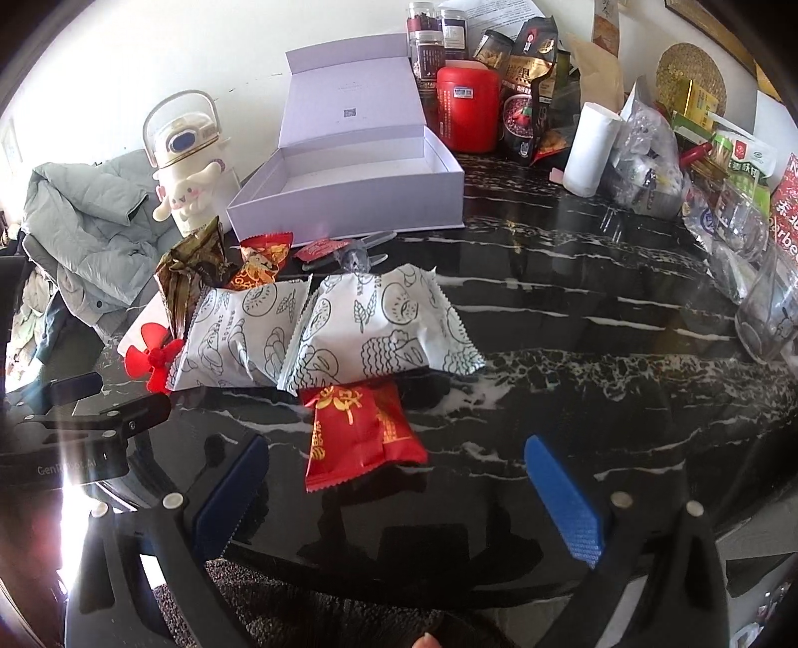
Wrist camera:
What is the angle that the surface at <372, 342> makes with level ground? Approximately 63 deg.
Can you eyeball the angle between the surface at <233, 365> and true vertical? Approximately 23 deg.
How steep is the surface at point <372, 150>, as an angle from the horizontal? Approximately 87 deg.
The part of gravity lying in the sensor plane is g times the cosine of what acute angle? Approximately 48 deg.
